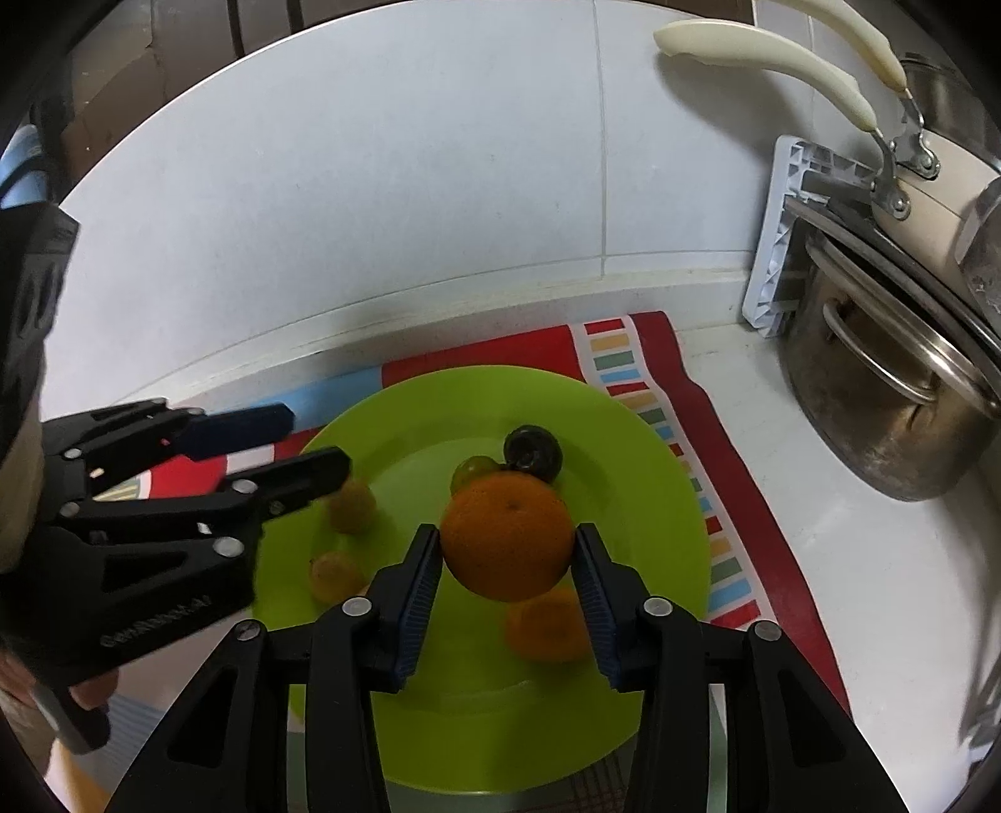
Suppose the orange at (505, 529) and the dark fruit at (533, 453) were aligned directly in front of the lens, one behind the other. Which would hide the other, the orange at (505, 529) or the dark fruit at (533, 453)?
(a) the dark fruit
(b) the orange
b
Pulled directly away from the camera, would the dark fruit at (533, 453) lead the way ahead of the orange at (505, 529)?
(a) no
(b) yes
b
